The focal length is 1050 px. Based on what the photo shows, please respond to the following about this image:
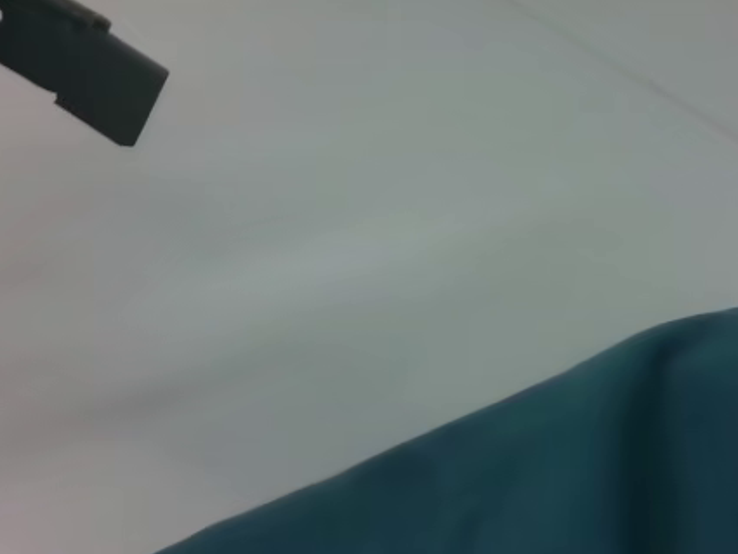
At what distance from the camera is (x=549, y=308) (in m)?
0.358

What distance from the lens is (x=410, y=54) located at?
1.686ft

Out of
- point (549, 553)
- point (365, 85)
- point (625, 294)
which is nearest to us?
point (549, 553)

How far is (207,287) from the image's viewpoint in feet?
1.208

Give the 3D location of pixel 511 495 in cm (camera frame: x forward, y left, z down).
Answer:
(28.4, -3.9, 6.0)

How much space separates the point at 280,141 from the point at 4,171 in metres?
0.108

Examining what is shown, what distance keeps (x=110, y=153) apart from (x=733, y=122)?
0.268m

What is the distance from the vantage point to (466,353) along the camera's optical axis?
34.0cm

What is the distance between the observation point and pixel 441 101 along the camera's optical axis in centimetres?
47.5

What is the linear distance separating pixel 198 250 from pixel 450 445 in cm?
13.5

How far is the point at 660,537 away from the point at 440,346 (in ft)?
0.328

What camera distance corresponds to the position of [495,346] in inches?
13.49

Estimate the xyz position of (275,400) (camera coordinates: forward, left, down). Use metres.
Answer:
(0.324, 0.029, 0.038)

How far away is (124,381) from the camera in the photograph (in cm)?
33.1

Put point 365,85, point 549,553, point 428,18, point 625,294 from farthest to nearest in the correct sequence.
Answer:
point 428,18
point 365,85
point 625,294
point 549,553

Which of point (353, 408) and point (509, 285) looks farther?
point (509, 285)

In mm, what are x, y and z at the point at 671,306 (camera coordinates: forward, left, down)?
(358, -104, 10)

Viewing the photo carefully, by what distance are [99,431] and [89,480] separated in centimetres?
1.9

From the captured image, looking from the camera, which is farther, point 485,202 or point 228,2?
point 228,2

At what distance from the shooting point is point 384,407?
0.322 metres

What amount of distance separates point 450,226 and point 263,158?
0.089 metres

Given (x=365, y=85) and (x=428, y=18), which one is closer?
(x=365, y=85)

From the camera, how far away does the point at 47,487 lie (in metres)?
0.298
